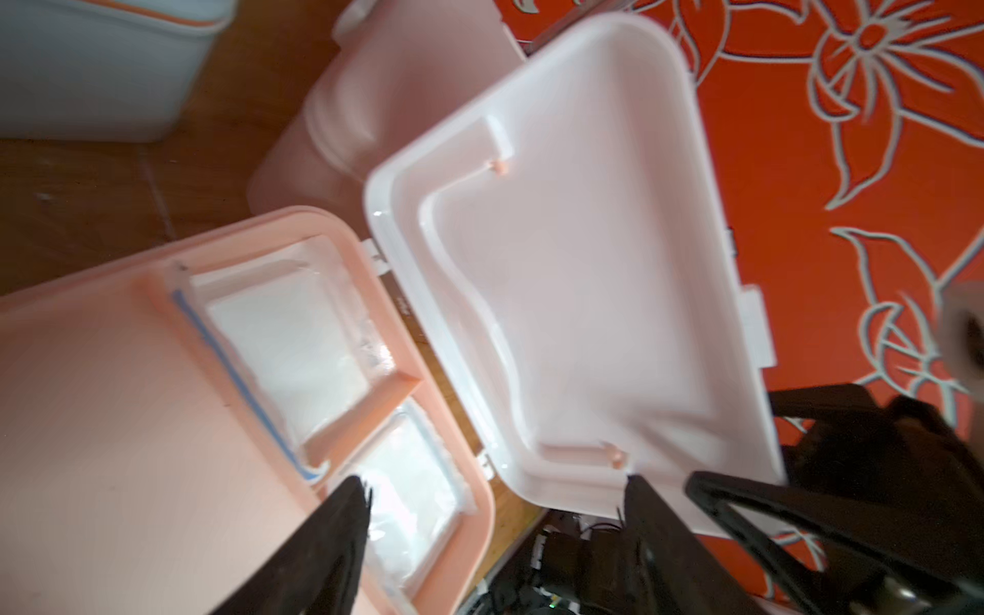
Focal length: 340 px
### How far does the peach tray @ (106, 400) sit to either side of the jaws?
Left: 14.1 centimeters

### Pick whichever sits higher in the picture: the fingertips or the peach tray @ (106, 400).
The peach tray @ (106, 400)

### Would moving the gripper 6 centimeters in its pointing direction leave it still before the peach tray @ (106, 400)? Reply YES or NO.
NO

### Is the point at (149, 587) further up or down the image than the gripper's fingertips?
Down

